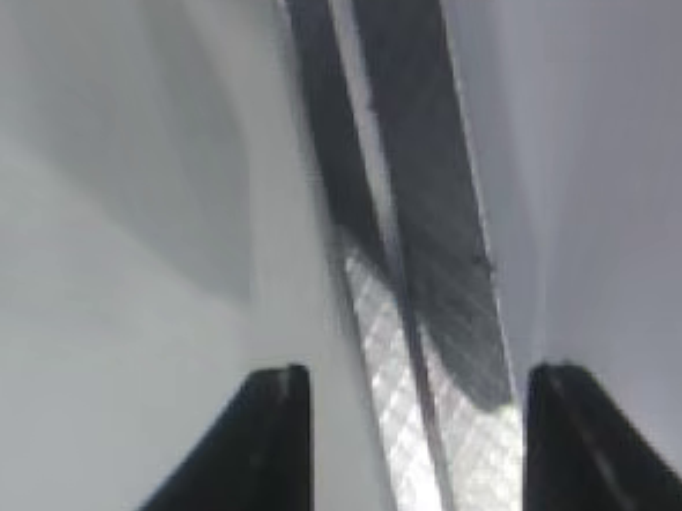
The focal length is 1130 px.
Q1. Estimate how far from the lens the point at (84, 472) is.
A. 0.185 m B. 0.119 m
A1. A

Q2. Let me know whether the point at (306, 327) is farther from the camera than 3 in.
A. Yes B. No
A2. A

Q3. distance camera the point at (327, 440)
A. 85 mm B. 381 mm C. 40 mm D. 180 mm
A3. D

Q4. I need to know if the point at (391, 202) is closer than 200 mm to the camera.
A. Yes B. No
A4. A

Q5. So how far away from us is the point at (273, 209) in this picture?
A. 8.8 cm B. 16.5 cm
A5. B

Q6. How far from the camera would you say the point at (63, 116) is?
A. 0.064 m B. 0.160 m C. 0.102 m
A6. B

